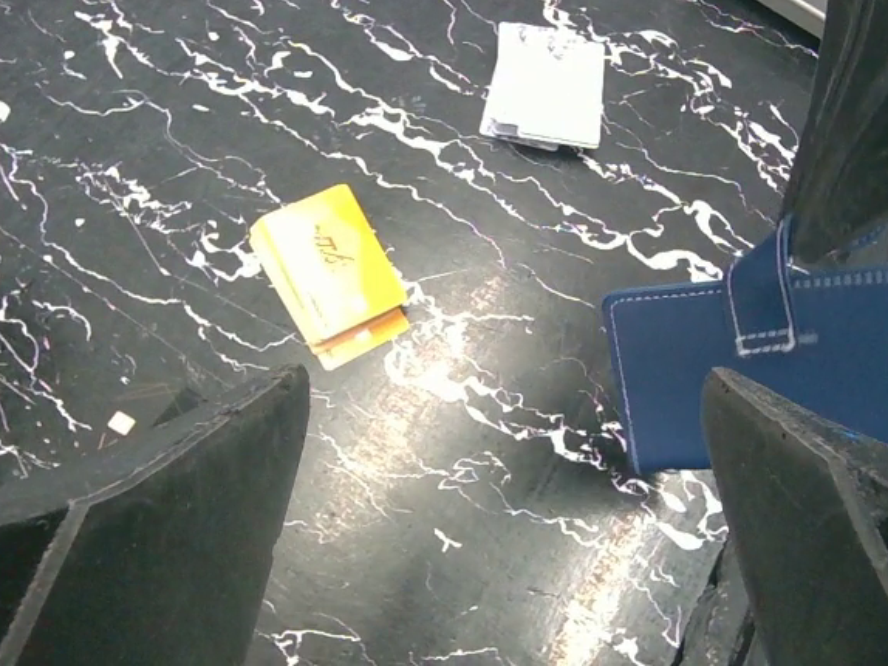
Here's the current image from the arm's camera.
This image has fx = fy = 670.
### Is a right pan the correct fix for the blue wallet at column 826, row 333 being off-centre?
yes

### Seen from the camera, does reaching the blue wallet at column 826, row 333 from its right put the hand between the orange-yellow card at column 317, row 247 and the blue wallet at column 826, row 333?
no

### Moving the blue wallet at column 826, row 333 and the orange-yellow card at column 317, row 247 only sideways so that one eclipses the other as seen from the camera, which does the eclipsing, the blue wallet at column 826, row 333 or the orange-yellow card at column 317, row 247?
the blue wallet

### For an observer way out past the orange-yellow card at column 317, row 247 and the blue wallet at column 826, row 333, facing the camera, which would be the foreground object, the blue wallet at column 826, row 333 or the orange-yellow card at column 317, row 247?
the orange-yellow card

